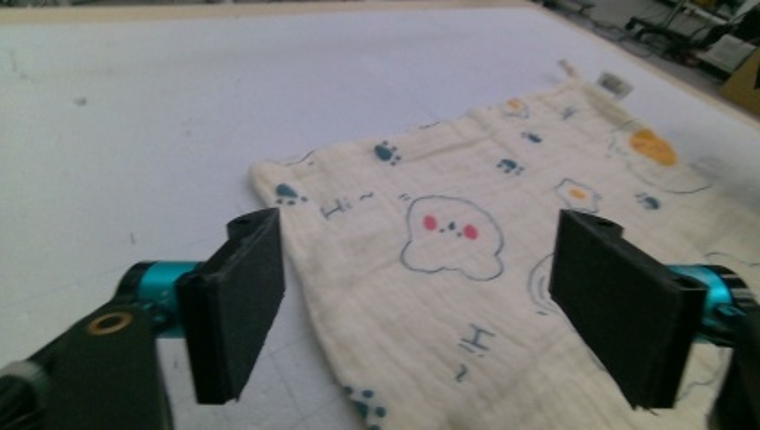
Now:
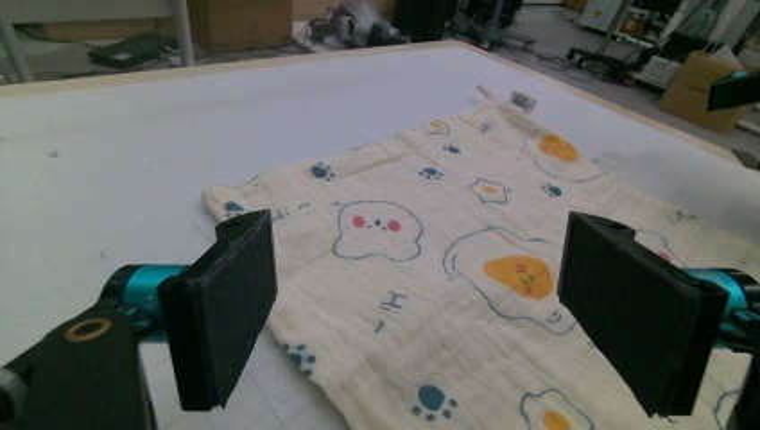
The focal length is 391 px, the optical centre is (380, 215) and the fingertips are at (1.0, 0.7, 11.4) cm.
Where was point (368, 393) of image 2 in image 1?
out of view
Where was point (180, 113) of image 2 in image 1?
[223, 62]
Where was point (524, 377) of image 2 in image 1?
out of view
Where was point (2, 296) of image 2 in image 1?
[15, 282]
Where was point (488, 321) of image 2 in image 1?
[587, 375]
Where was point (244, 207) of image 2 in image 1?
[297, 193]
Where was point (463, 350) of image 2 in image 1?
[561, 414]
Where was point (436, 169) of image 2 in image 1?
[516, 161]
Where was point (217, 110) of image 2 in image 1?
[266, 62]
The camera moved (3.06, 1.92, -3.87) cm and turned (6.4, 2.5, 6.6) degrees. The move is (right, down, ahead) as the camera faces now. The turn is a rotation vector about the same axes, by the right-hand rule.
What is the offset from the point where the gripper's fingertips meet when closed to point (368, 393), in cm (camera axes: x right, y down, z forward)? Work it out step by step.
Same point in image 1: out of view, so can't triangulate
Depth by eye ≈ 15.2 cm
Right of the camera = (x - centre x) * depth / focal length = (368 - 380) * 15.2 / 391 = -0.5 cm
Down from the camera = (y - centre y) * depth / focal length = (393 - 215) * 15.2 / 391 = 6.9 cm
From the fingertips = (right, down, depth) - fingertips = (-0.5, 6.9, 15.2) - (1.0, 0.7, 11.4) = (-1.5, 6.2, 3.8) cm
Between the fingers? no
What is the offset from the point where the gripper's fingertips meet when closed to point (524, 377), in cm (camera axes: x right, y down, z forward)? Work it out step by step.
Same point in image 1: out of view, so can't triangulate
Depth by eye ≈ 16.8 cm
Right of the camera = (x - centre x) * depth / focal length = (524 - 380) * 16.8 / 391 = 6.2 cm
Down from the camera = (y - centre y) * depth / focal length = (377 - 215) * 16.8 / 391 = 7.0 cm
From the fingertips = (right, down, depth) - fingertips = (6.2, 7.0, 16.8) - (1.0, 0.7, 11.4) = (5.2, 6.3, 5.4) cm
Between the fingers? no
